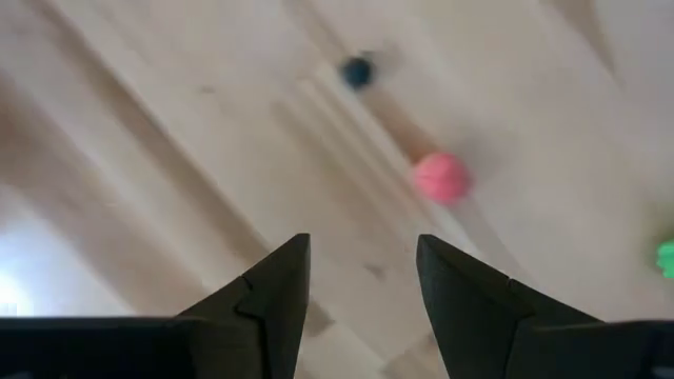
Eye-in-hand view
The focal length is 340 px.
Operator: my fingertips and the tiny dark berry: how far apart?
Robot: I'd put it at 3.7 in.
